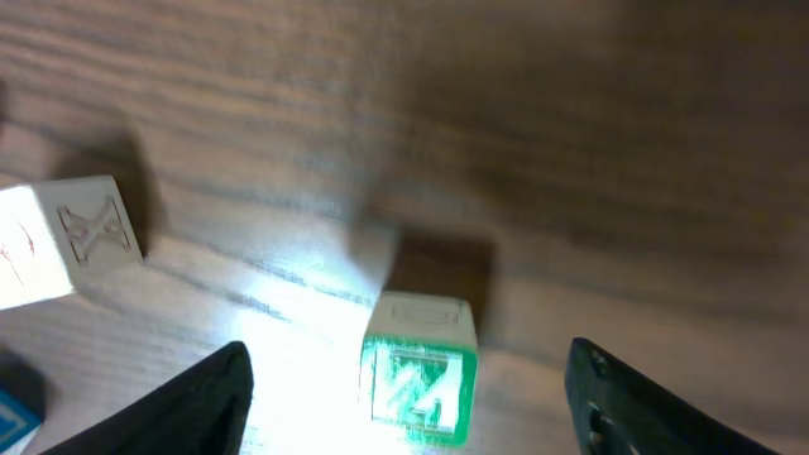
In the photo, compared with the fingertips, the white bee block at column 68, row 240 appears higher.
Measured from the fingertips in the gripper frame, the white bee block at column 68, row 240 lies 0.093 meters to the left, 0.020 meters up and 0.029 meters forward.
